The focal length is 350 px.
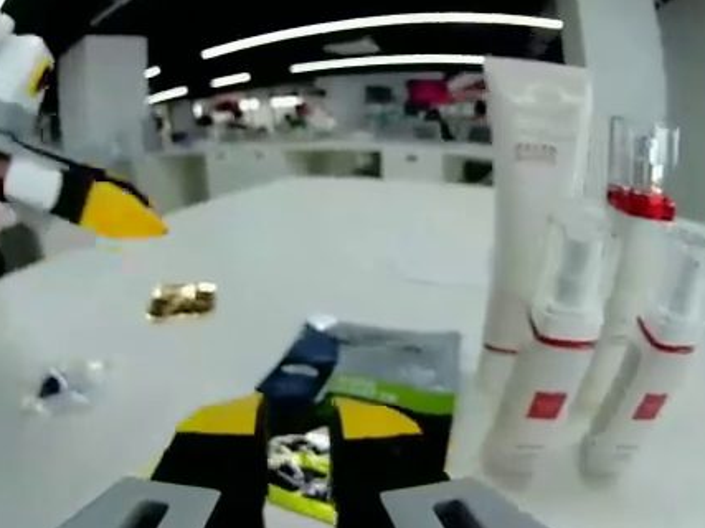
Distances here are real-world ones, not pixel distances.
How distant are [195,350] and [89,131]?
383.9cm

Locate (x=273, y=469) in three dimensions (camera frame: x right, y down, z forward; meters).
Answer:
(-0.035, 0.101, 0.147)

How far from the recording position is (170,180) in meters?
2.811

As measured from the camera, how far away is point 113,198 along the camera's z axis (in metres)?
0.173

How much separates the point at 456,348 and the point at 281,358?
12.3cm

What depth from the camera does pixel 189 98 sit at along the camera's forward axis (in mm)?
3689

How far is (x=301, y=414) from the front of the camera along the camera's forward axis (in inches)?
7.15

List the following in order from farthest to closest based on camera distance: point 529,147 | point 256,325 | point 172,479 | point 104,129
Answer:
point 104,129 → point 256,325 → point 529,147 → point 172,479

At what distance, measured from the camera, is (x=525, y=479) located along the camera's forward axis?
0.137 meters

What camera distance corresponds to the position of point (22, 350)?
199 millimetres

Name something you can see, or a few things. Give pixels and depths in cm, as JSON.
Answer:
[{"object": "tall white tube", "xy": [530, 165], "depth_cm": 15.1}]

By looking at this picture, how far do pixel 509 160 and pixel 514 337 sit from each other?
9.4cm

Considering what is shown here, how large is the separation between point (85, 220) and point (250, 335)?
150 millimetres

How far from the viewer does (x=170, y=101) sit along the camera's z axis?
11.957 feet

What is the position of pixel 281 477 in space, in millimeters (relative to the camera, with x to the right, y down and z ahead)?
(-30, 102, 142)

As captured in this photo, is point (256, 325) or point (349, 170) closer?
point (256, 325)

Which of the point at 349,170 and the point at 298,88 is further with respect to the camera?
the point at 298,88

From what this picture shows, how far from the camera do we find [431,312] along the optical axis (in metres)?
0.289
